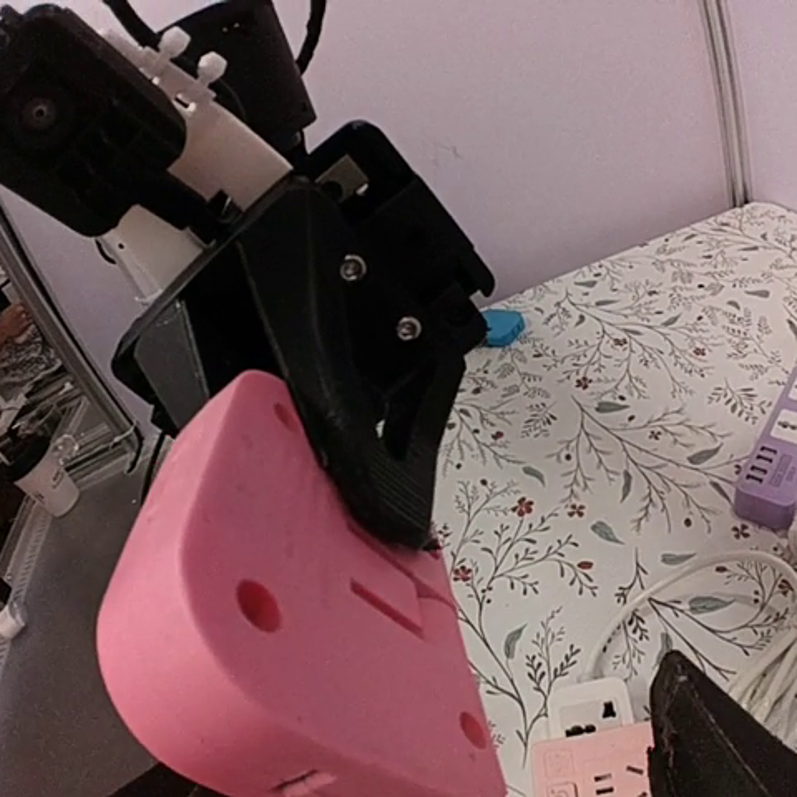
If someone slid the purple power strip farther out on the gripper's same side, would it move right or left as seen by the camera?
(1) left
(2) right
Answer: 2
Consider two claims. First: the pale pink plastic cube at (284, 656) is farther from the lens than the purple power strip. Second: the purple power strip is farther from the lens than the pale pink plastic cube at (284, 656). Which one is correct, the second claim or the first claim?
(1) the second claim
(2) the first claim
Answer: 1
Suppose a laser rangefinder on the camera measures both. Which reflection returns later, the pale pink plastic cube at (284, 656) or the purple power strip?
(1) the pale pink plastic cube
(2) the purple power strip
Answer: 2
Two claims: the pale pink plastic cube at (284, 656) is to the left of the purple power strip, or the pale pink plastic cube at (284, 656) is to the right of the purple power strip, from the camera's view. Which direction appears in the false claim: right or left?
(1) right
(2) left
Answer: 1
